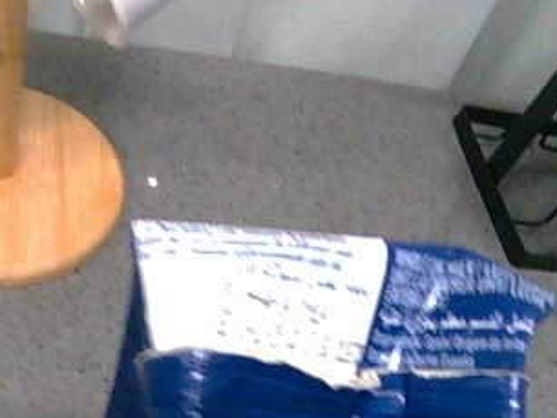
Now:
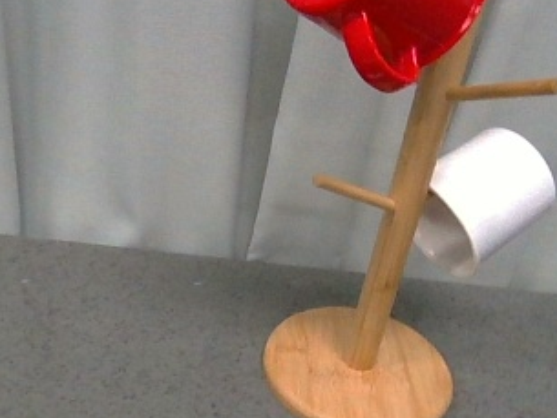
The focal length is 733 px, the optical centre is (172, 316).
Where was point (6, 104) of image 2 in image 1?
out of view
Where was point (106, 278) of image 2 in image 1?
out of view
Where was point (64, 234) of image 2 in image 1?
out of view
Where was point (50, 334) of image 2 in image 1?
out of view
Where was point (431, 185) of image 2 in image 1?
out of view
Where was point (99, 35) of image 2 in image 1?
out of view
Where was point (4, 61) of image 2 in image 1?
out of view
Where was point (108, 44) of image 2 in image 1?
out of view
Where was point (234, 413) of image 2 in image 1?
out of view
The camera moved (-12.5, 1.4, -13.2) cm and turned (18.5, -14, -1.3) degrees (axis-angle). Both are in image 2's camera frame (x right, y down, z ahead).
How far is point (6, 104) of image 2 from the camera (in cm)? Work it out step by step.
Same point in image 1: out of view, so can't triangulate
Depth ≈ 56.7 cm
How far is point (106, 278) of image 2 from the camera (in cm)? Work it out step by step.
Same point in image 1: out of view, so can't triangulate
Depth ≈ 58.9 cm
